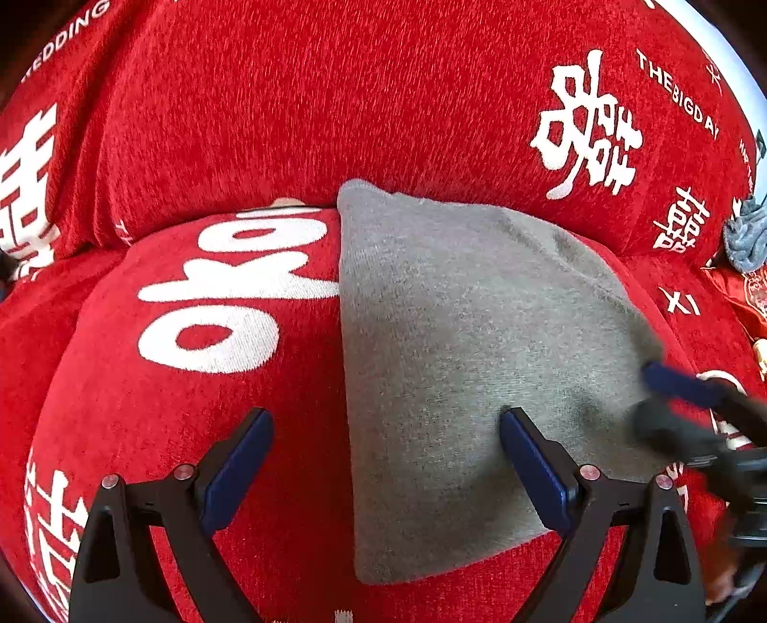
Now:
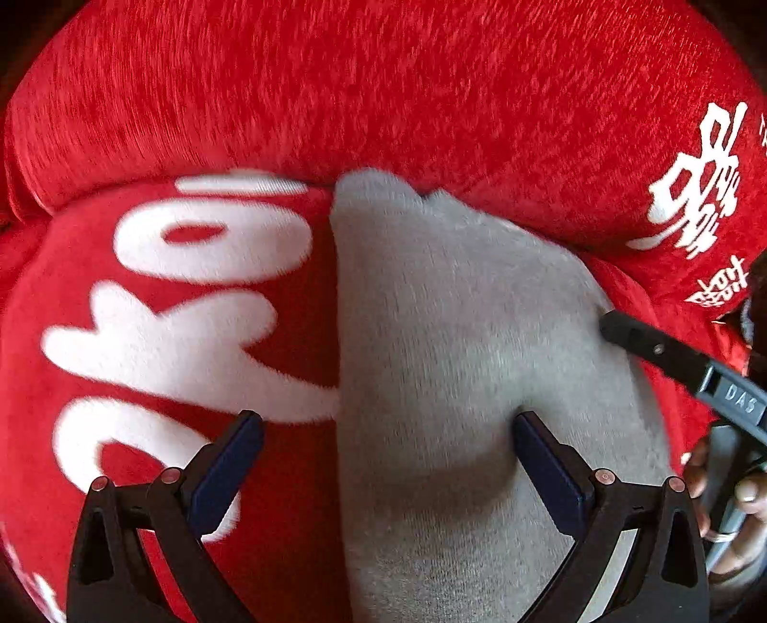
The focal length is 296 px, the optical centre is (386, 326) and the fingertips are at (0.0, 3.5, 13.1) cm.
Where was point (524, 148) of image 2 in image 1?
[432, 147]
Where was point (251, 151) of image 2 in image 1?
[288, 184]
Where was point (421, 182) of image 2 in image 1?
[385, 187]
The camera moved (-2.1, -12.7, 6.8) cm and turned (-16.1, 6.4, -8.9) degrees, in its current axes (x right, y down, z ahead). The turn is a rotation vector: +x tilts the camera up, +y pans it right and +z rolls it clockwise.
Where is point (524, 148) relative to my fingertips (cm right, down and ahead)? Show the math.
Same point in image 1: (432, 147)
Lens distortion: too large to triangulate
Estimated depth ≈ 12.0 cm
Right of the camera ≈ 7.1 cm
Down from the camera ≈ -9.2 cm
From the fingertips = (right, down, depth) - fingertips = (7.1, -9.2, 12.0) - (0.0, 3.5, 13.1) = (7.1, -12.7, -1.1) cm
If I closed now, would that point be between the fingertips? no
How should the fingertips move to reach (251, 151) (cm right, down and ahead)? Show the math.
Same point in image 1: (288, 184)
Lens distortion: too large to triangulate
Estimated depth ≈ 12.8 cm
Right of the camera ≈ -7.3 cm
Down from the camera ≈ -9.5 cm
From the fingertips = (right, down, depth) - fingertips = (-7.3, -9.5, 12.8) - (0.0, 3.5, 13.1) = (-7.3, -13.0, -0.3) cm
If I closed now, would that point be between the fingertips? no
